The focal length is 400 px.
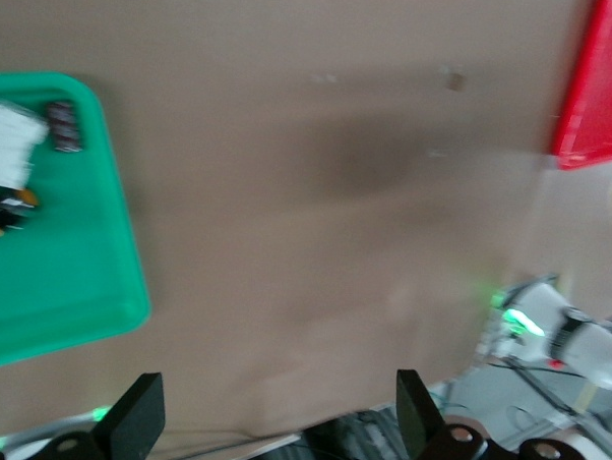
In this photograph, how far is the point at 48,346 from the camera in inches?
19.93

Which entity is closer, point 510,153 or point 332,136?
point 332,136

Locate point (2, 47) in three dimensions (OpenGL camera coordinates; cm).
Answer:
(-29.2, 17.6, -37.7)

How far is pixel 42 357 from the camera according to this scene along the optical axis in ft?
1.770

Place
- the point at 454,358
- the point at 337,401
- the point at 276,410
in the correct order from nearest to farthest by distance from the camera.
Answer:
the point at 276,410, the point at 337,401, the point at 454,358

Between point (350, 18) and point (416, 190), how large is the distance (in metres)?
0.304

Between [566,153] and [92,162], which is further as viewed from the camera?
[566,153]

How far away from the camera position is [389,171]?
640mm

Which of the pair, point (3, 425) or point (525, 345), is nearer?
point (3, 425)

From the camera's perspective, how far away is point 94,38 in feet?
1.318

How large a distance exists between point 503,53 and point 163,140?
1.775 feet

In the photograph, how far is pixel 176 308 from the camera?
593 mm

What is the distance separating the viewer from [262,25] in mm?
463

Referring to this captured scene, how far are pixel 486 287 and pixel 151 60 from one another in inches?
32.48

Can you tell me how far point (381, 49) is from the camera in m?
0.537

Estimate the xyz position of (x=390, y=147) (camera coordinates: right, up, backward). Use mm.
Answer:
(133, 130, -618)

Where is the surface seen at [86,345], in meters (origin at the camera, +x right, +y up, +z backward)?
(-0.313, -0.165, -0.560)

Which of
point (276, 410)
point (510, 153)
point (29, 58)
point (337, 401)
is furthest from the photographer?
point (337, 401)

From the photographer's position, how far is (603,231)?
101.9 cm

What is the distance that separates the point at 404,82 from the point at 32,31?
45.5 cm

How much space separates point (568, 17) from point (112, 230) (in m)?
0.781

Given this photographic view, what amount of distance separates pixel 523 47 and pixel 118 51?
605mm

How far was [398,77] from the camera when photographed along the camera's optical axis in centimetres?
56.8
